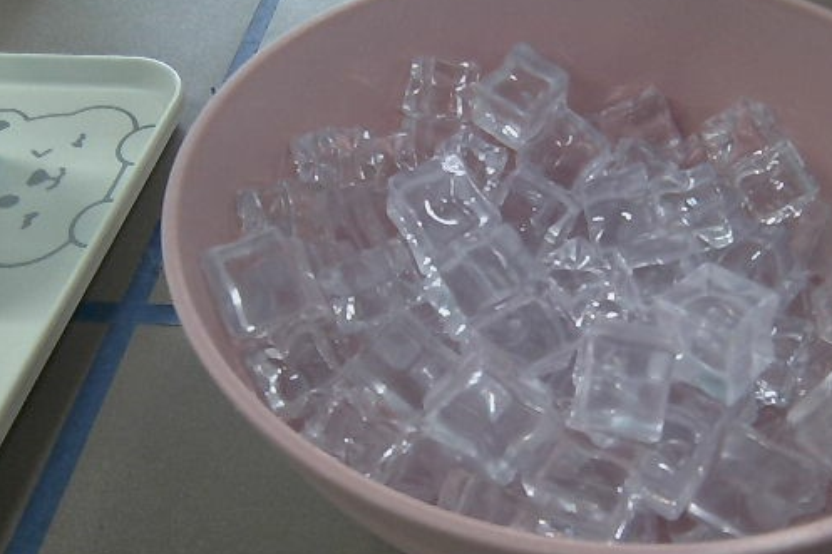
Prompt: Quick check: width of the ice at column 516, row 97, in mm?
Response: 31mm

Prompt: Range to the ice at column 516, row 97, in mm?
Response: 250mm

